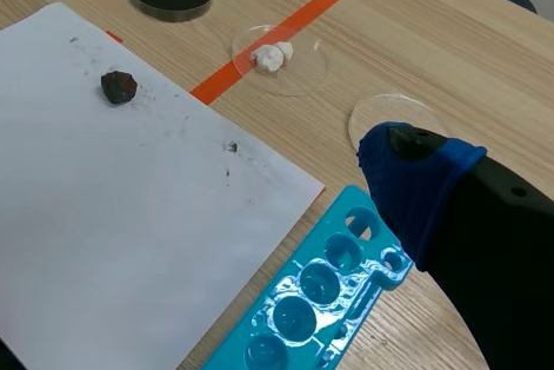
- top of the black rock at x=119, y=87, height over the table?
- 1.7 centimeters
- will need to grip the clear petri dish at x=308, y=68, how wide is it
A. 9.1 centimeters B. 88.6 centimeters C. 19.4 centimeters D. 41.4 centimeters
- A
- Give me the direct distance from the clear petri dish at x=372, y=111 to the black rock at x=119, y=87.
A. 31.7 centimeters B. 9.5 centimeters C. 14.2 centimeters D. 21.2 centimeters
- D
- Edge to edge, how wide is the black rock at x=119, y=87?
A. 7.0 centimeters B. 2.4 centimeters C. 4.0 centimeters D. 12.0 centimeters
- B
